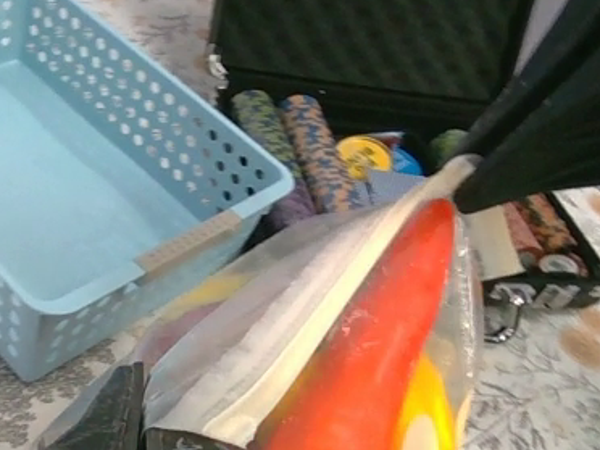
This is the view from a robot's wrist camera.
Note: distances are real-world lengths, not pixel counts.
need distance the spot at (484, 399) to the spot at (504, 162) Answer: 287 mm
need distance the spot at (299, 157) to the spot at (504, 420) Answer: 243 mm
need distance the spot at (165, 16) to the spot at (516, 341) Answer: 454 mm
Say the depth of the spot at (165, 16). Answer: 721 mm
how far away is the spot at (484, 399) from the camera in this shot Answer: 509 mm
